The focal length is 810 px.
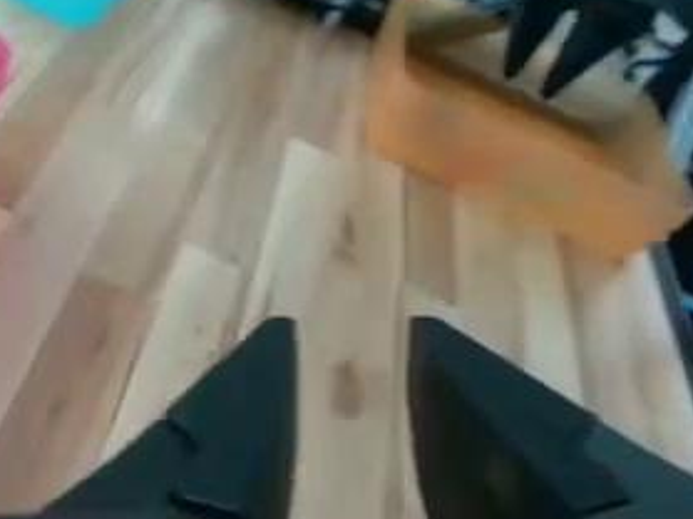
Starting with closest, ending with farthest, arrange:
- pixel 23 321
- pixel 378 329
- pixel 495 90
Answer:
pixel 23 321
pixel 378 329
pixel 495 90

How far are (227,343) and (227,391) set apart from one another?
34.1cm

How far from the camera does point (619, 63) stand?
0.746 meters

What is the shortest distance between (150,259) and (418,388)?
13.87 inches

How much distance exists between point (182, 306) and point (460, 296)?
0.195 meters

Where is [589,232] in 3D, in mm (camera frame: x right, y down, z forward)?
(188, -22, 641)

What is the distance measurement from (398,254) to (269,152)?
111 mm

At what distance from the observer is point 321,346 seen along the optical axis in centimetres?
44.7

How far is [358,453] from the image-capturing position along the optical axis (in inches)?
16.12

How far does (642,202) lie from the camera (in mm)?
622

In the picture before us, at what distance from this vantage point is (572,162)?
601mm

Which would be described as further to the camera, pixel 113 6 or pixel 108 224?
pixel 113 6

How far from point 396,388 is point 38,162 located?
0.778 feet

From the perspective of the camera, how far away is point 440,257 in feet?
1.813

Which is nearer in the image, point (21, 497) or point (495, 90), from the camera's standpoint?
point (21, 497)

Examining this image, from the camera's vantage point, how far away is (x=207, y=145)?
52.2 cm

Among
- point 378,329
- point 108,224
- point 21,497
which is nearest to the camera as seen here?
point 21,497

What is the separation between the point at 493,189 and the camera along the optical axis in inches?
24.41

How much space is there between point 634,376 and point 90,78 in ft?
1.360

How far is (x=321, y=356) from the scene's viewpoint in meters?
0.442

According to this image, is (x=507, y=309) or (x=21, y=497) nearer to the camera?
(x=21, y=497)

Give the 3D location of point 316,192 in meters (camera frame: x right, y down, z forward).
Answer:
(-0.021, -0.046, 0.540)

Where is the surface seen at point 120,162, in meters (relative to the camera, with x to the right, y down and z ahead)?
(-0.136, -0.058, 0.473)
